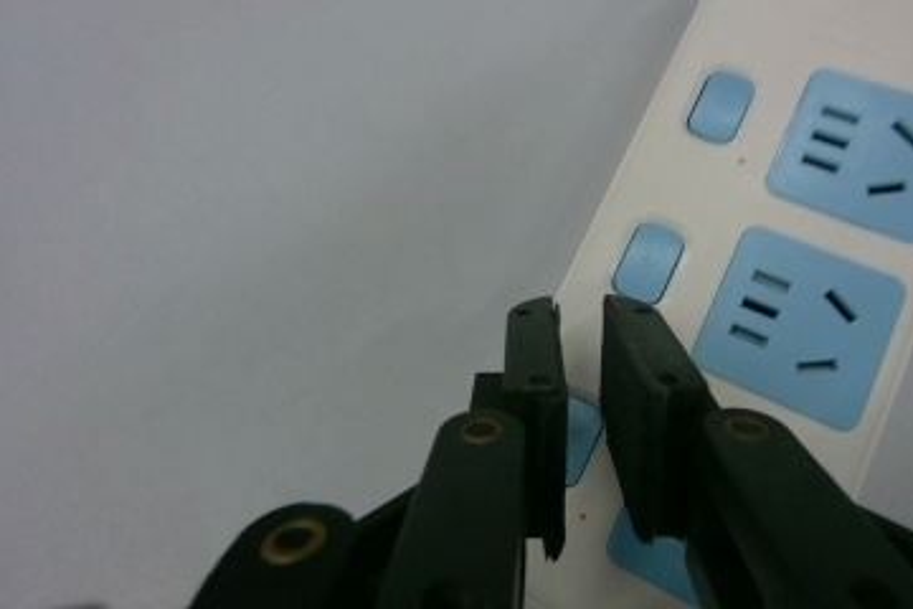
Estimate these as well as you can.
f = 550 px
<question>Horizontal direction for moving the blue switch button to the sockets? (left/right)</question>
<answer>Right</answer>
<question>Is one of the sockets narrow enough to fit between gripper fingers that open to 50mm?</question>
<answer>Yes</answer>
